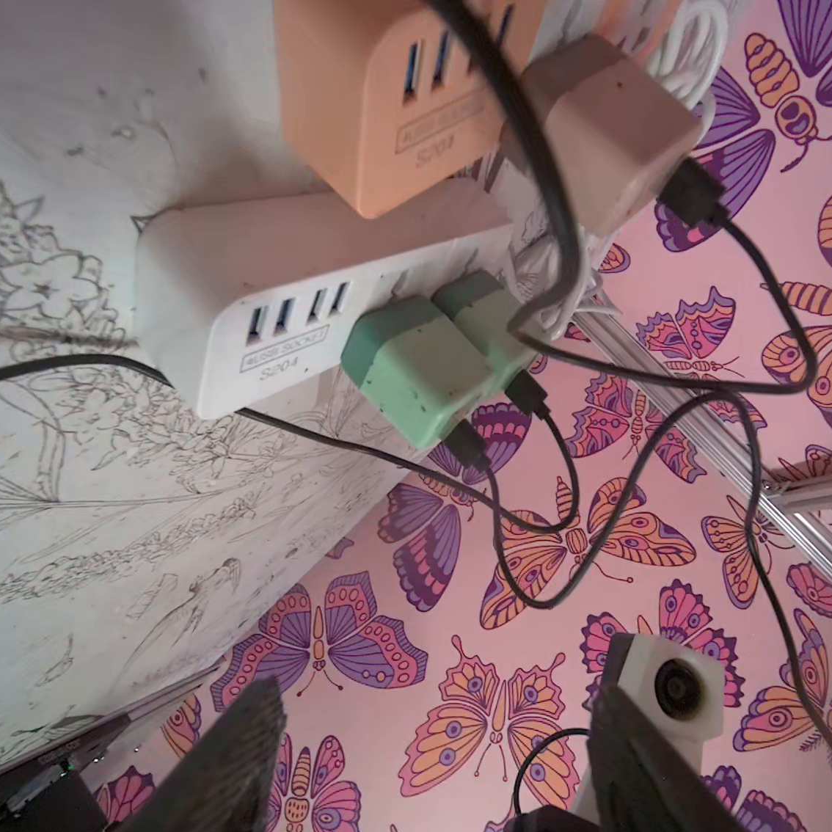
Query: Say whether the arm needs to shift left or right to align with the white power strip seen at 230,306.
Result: left
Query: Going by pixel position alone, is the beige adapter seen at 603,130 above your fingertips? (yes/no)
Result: yes
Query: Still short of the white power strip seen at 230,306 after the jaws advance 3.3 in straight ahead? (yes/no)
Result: no
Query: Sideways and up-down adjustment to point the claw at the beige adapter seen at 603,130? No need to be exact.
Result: 2 in right / 4 in up
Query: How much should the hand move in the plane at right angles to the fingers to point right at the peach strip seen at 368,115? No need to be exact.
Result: 1 in left / 4 in up
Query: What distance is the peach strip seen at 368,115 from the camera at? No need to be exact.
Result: 4 in
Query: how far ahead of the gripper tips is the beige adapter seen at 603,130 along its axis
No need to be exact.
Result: 4 in
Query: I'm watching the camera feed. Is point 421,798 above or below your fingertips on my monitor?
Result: below
